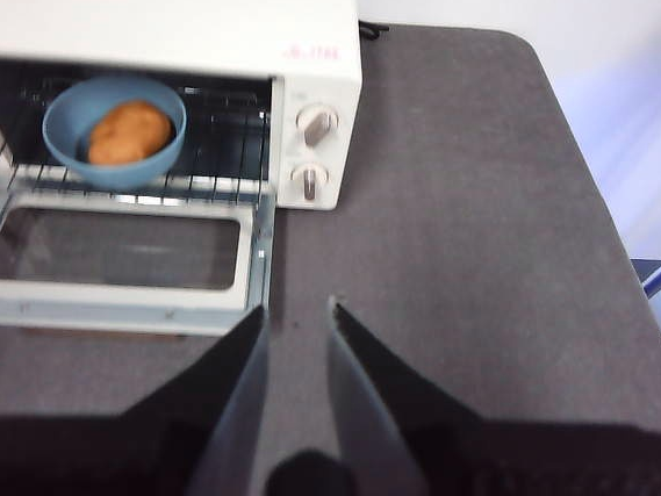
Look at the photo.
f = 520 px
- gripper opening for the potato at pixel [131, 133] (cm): 7.4
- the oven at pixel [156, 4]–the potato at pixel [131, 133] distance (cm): 11.2
